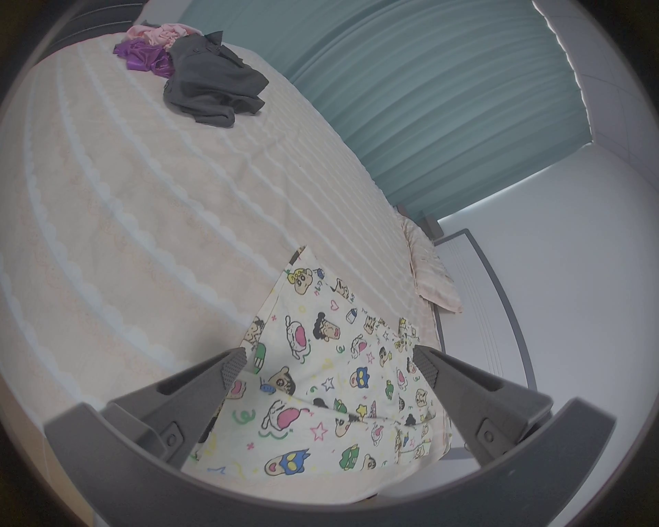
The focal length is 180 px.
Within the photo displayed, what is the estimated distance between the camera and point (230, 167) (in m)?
0.250

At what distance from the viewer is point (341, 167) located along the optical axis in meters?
0.705

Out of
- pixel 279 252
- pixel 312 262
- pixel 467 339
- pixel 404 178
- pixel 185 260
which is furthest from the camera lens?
pixel 404 178

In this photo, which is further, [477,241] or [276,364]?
[477,241]

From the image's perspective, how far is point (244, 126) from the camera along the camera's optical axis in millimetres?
313

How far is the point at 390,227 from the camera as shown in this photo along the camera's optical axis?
91.5 centimetres

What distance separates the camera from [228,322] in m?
0.174

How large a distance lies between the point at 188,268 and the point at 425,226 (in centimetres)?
174.6

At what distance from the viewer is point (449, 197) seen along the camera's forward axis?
139.8cm

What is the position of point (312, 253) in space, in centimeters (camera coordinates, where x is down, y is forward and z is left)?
(-1.9, 32.9, 2.9)

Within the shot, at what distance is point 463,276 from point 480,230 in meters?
0.481

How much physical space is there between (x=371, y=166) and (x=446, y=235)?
87.4 cm

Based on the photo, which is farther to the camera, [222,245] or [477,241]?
[477,241]

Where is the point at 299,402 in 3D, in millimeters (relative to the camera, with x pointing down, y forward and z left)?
(159, 170, 33)

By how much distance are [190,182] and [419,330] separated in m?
0.825

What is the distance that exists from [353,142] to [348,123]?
0.509ft

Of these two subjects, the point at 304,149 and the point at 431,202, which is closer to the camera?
the point at 304,149

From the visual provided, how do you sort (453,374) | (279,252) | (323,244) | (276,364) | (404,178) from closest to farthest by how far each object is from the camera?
(453,374) < (276,364) < (279,252) < (323,244) < (404,178)

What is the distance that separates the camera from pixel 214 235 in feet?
0.645

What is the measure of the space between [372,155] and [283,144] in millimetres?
1128

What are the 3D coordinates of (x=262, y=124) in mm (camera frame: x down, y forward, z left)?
(-356, 369, 169)

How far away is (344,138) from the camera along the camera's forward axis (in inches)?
47.81

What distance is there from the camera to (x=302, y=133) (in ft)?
1.765
